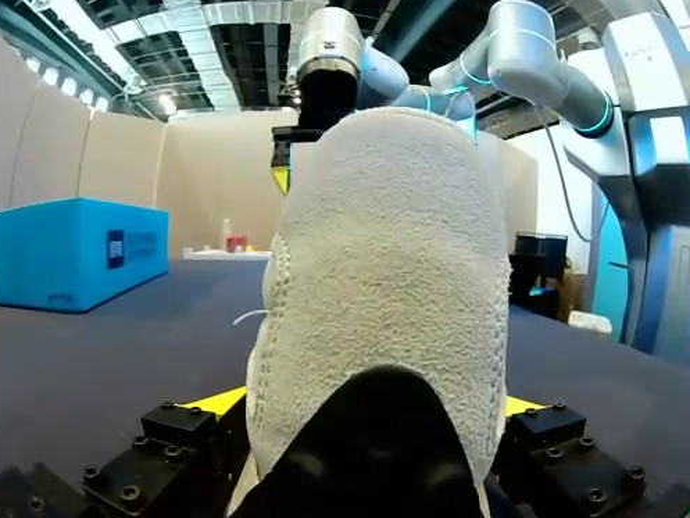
Input: Depth to the point at <579, 264>, please. I need it in mm. A rough figure will do.
Output: 2202
Input: I want to know how far the point at <200, 274> is from the camera. I need it in mm. A rough figure will do.
Output: 602
Input: how much behind the point at <253, 283> is the point at <540, 149>
I need it in mm. A rough figure will do.
Output: 2114
Input: Depth reading at the point at <295, 139>? I need it in mm. A rough figure will do.
Output: 337
Input: camera to the point at <326, 32> distance pls
I need it in mm. A rough figure will do.
Output: 343
Input: Looking at this photo, what's the depth of the point at <551, 427>? I need it in mm. A rough figure will do.
Output: 55
